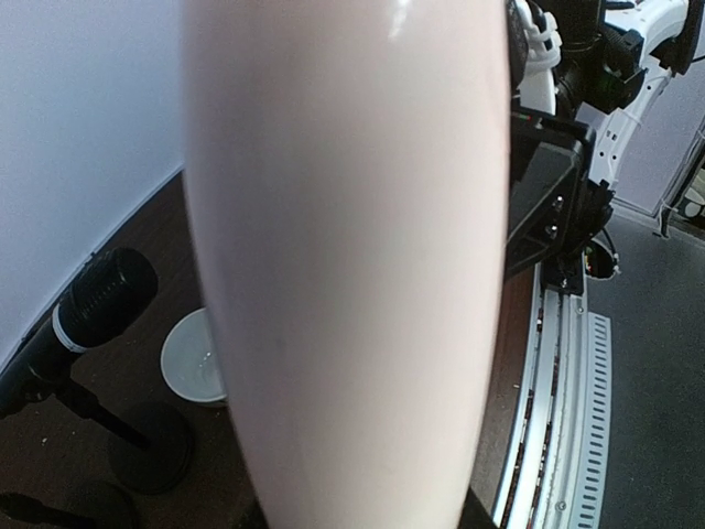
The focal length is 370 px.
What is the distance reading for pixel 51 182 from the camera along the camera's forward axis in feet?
1.464

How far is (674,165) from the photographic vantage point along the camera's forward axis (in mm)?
531

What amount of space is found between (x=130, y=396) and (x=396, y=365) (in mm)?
474

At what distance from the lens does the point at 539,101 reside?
164 millimetres

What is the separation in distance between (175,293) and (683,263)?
89.2 centimetres

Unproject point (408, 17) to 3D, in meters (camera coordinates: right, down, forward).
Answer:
(0.005, -0.025, 0.030)

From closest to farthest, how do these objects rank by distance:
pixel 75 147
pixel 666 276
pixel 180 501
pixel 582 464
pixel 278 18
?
pixel 278 18 < pixel 180 501 < pixel 582 464 < pixel 75 147 < pixel 666 276

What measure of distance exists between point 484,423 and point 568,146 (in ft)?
1.072

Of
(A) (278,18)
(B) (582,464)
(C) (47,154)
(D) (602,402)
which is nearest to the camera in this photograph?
(A) (278,18)

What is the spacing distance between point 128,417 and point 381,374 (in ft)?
1.465

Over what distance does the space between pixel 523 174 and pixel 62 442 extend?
1.824 feet

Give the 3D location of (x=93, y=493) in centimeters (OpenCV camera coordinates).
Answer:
(-30.0, 24.2, 29.0)

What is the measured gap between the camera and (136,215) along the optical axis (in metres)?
0.610

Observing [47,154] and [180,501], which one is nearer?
[180,501]

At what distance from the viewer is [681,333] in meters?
0.435

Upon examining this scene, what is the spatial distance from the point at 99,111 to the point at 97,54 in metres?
0.103

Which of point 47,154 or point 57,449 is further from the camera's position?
point 47,154

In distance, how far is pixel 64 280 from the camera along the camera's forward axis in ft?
1.683

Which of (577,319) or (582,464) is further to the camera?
(577,319)

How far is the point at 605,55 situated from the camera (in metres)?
0.184

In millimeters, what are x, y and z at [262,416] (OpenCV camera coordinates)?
(-13, 19, 46)

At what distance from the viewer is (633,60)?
0.181 meters

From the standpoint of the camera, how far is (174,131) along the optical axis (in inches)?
26.82
